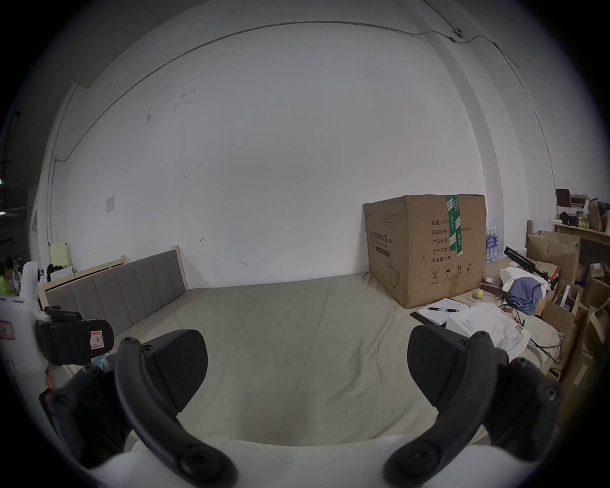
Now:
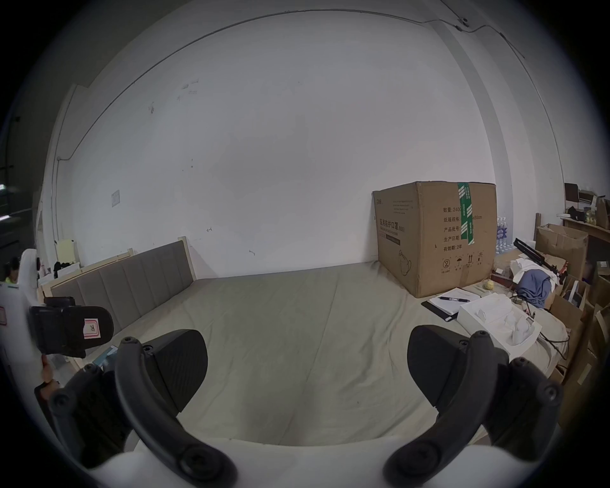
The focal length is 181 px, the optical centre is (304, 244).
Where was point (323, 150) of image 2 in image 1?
[315, 163]
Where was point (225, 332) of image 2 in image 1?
[217, 342]
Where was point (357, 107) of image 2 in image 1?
[349, 120]
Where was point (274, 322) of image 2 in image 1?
[265, 333]
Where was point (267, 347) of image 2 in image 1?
[257, 357]
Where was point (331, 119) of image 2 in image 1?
[324, 132]
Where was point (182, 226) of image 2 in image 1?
[175, 234]
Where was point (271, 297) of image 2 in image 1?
[262, 308]
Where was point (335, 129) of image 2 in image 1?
[327, 142]
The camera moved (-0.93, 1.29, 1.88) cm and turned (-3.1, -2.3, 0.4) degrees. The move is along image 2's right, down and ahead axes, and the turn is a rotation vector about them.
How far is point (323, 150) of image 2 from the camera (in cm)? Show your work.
Match in image 1: (315, 163)
Lens distortion: too large to triangulate
Estimated depth ≈ 113.9 cm
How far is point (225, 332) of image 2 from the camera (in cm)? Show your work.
Match in image 1: (217, 342)
Lens distortion: too large to triangulate
Estimated depth ≈ 62.5 cm
